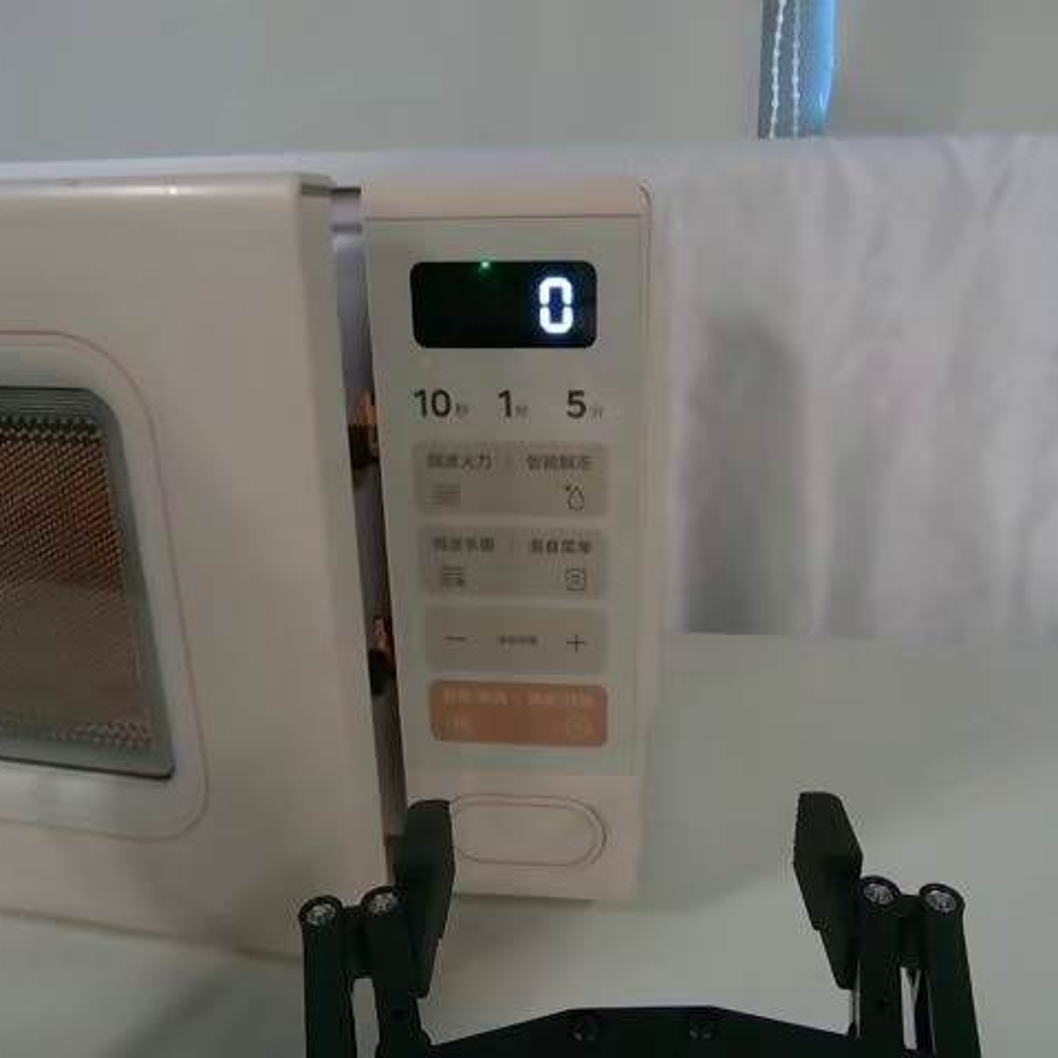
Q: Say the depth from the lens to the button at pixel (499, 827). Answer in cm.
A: around 30.2 cm
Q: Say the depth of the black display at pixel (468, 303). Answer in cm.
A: around 24.7 cm
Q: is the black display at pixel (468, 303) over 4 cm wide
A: nope
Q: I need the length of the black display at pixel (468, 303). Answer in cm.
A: around 5.2 cm
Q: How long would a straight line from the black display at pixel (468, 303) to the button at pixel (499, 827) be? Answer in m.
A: around 0.177 m
